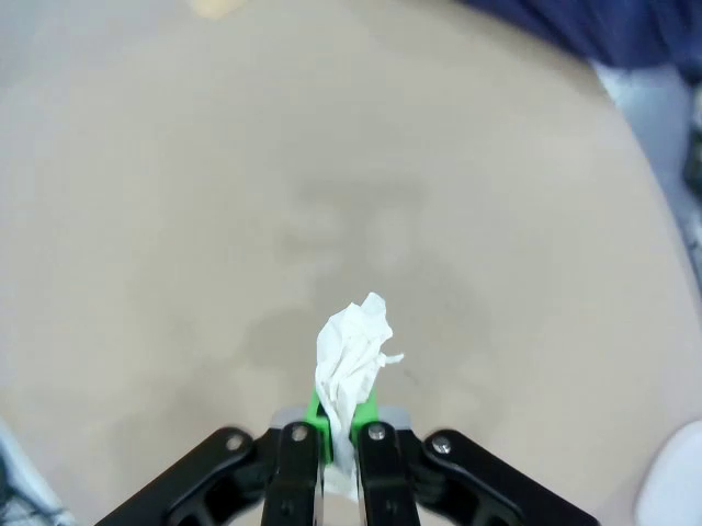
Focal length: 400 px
[request] Distance of point (363, 331) from the lens?
[reply] approx. 13.1 centimeters
[request] Compute the depth of point (250, 472) in camera coordinates.
[reply] approx. 8.9 centimeters
[request] how far away is point (250, 472) from point (64, 447)
[reply] approx. 29.4 centimeters
[request] Estimate depth: point (420, 400).
[reply] approx. 26.1 centimeters
